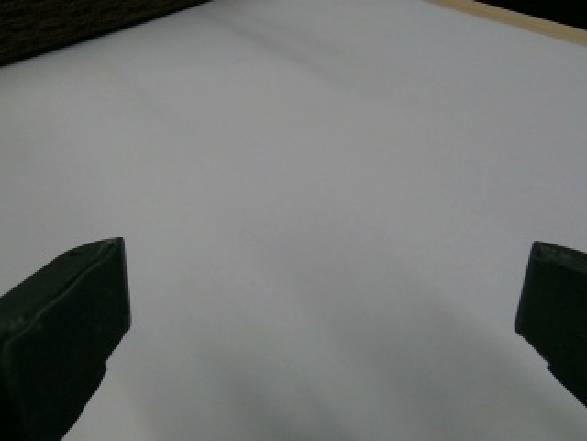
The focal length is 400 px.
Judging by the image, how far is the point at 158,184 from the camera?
240 mm

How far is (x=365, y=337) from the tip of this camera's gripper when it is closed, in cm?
7.8

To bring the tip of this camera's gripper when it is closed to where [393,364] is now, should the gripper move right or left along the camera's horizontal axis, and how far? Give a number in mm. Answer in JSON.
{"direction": "right", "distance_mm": 35}

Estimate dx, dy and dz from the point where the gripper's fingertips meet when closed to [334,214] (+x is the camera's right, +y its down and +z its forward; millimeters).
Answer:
(17, -10, 109)

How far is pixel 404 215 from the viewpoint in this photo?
0.221 m

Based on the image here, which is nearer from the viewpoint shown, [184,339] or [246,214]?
[184,339]

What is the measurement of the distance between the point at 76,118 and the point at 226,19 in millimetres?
200

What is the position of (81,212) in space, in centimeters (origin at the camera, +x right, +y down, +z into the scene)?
(-12.1, -0.5, 22.4)

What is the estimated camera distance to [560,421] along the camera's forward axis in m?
0.149

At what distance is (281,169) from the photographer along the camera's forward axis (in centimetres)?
24.7

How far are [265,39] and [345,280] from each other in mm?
276

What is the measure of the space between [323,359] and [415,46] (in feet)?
0.999

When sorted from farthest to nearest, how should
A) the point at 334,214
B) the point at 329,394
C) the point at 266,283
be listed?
1. the point at 334,214
2. the point at 266,283
3. the point at 329,394

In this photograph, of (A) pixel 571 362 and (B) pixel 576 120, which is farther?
(B) pixel 576 120

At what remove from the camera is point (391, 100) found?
0.300m

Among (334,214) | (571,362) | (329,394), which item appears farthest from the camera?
(334,214)

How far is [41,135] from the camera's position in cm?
27.7

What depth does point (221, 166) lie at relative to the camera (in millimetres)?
251

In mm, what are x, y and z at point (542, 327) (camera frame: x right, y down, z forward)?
(50, 21, 81)

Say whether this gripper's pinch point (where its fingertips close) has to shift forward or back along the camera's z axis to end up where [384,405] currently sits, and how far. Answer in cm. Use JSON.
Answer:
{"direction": "forward", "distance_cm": 4.0}

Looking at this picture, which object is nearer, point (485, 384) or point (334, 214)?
point (485, 384)

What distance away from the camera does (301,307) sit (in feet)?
0.596

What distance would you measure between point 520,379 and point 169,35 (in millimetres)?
393

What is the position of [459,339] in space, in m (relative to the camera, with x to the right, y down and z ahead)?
(0.071, 0.050, 0.171)

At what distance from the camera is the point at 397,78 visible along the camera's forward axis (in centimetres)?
32.2

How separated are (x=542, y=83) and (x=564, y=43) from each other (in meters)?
0.082

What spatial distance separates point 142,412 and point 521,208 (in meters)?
0.214
